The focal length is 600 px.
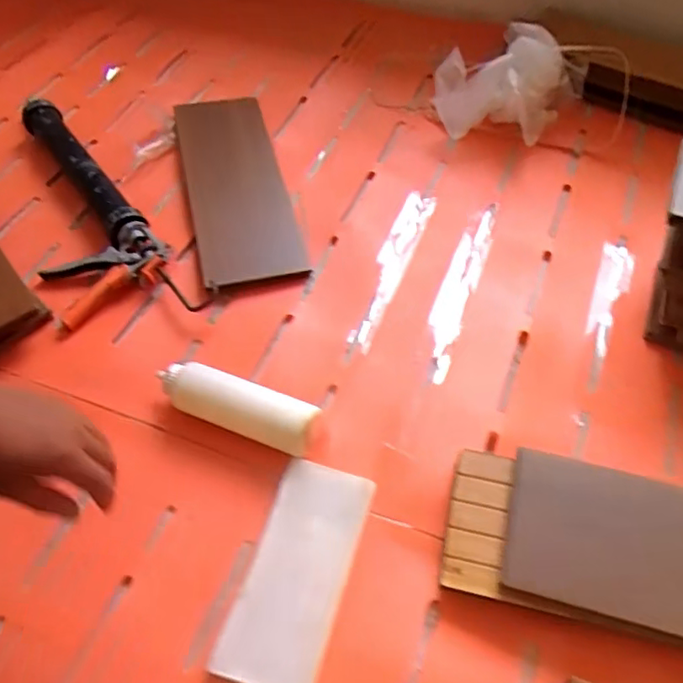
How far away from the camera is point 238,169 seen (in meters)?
1.021

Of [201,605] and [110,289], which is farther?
[110,289]

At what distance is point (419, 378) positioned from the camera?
0.774 meters

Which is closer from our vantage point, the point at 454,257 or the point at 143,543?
the point at 143,543

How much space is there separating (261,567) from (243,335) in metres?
0.316

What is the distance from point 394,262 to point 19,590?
61.5 centimetres

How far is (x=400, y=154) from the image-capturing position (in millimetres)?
1030

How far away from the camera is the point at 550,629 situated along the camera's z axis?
0.587 m

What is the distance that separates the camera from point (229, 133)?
101.7 centimetres

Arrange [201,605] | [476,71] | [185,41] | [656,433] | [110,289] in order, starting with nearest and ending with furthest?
[201,605] < [656,433] < [110,289] < [476,71] < [185,41]

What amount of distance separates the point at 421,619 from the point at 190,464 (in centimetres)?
30.8

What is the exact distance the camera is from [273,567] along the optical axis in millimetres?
628

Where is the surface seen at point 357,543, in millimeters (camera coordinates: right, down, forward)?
(18, 217, 642)

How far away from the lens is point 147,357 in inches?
31.78

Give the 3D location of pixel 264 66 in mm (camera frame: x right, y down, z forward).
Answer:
(-152, -546, 1186)

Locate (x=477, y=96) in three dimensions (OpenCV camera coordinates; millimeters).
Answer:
(228, -412, 1006)

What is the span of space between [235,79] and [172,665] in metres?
1.000

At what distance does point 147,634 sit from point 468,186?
794 mm

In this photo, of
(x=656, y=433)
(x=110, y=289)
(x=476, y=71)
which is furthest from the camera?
(x=476, y=71)

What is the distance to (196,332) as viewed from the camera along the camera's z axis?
821 millimetres

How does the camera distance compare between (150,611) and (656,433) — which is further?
(656,433)

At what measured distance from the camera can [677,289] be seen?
725 mm

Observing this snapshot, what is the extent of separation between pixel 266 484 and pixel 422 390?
22.8 cm
